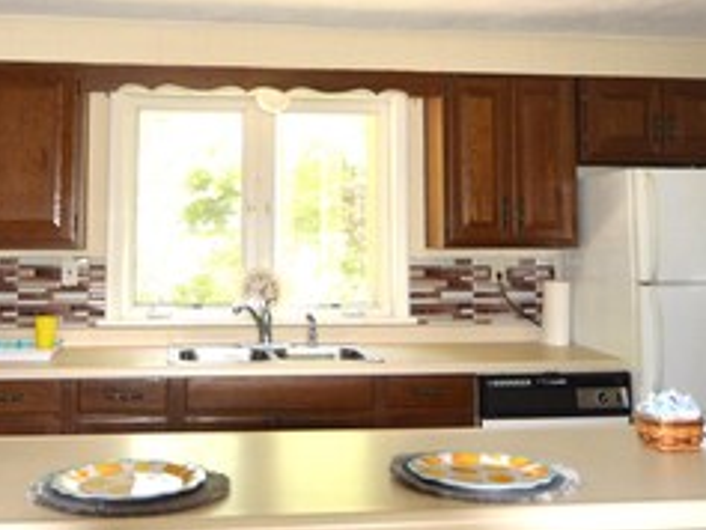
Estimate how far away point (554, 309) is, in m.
3.96
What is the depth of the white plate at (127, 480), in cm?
156.0
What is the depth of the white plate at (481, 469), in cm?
166.2
